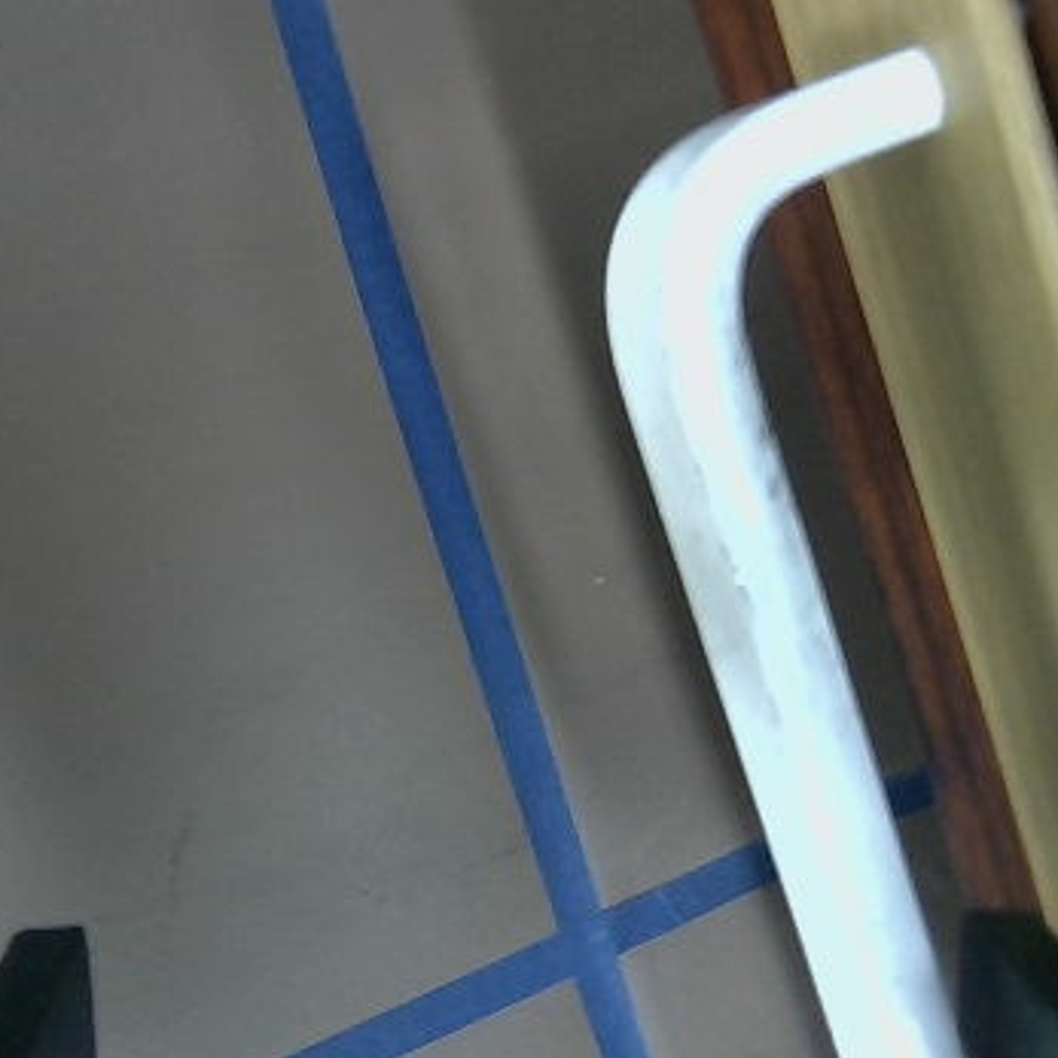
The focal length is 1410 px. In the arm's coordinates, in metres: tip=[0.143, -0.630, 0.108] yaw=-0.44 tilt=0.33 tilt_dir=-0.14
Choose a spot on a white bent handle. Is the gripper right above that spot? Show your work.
White bent handle: at (760, 593)
Where the gripper would land: (293, 745)
Gap right in the image ≈ 0.016 m
Gap up in the image ≈ 0.043 m
Image right, in the arm's axes = (cos(yaw), sin(yaw)) = (cos(-0.44), sin(-0.44)) = (0.905, -0.426)
Image up, in the arm's axes = (-sin(yaw), cos(yaw)) = (0.426, 0.905)
Move = gap right × image right + gap up × image up = 0.016 × (0.905, -0.426) + 0.043 × (0.426, 0.905) = (0.033, 0.032) m
Target = tip + move = (0.143, -0.630) + (0.033, 0.032) = (0.176, -0.598) m
Distance to move = √(0.033² + 0.032²) = 0.046 m
Lined up (within 0.02 m)? 0.046 ≥ 0.02, so no
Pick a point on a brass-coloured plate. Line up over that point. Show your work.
Brass-coloured plate: at (1004, 565)
Where the gripper would land: (293, 745)
Gap right in the image ≈ 0.054 m
Gap up in the image ≈ 0.043 m
Image right, in the arm's axes = (cos(yaw), sin(yaw)) = (cos(-0.44), sin(-0.44)) = (0.905, -0.426)
Image up, in the arm's axes = (-sin(yaw), cos(yaw)) = (0.426, 0.905)
Move = gap right × image right + gap up × image up = 0.054 × (0.905, -0.426) + 0.043 × (0.426, 0.905) = (0.067, 0.016) m
Target = tip + move = (0.143, -0.630) + (0.067, 0.016) = (0.210, -0.614) m
Distance to move = √(0.067² + 0.016²) = 0.069 m
Lined up before the move (within 0.02 m)? 0.069 ≥ 0.02, so no
